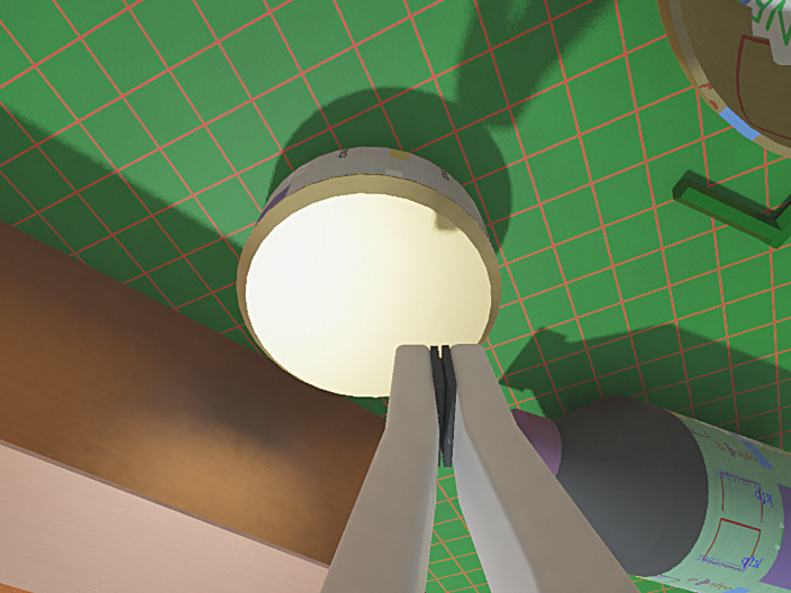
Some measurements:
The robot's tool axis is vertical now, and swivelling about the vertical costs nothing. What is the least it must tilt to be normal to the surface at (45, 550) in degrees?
~0 deg.
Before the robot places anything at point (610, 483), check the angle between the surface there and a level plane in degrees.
~50 deg.
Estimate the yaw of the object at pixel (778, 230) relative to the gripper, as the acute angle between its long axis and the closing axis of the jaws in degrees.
~24 deg.
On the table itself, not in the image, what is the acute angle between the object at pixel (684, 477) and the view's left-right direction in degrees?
~24 deg.
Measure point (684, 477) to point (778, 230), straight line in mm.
~92 millimetres.
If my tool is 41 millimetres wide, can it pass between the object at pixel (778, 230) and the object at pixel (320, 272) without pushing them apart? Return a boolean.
True
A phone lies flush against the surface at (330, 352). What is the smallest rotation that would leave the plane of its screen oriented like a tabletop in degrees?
~0 deg.
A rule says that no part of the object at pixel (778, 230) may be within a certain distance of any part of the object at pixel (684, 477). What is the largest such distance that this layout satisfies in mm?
~72 millimetres.
